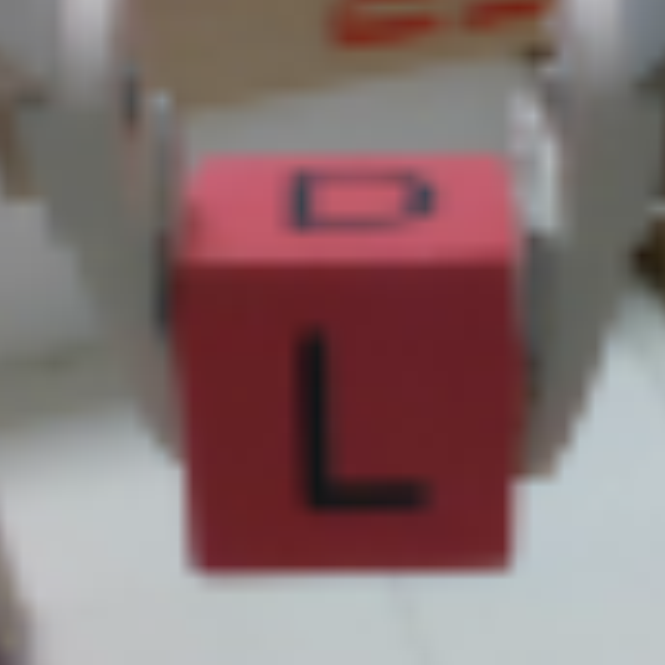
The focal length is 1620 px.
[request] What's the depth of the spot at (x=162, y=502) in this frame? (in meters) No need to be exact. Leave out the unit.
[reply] 0.34
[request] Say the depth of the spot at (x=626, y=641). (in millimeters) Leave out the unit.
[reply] 293
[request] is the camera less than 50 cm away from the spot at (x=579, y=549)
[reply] Yes.
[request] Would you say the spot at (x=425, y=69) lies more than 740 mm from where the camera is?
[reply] No.
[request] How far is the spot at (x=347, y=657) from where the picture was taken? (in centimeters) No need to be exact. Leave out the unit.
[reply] 30
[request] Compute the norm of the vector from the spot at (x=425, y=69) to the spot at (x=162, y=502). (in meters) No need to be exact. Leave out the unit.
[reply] 0.11
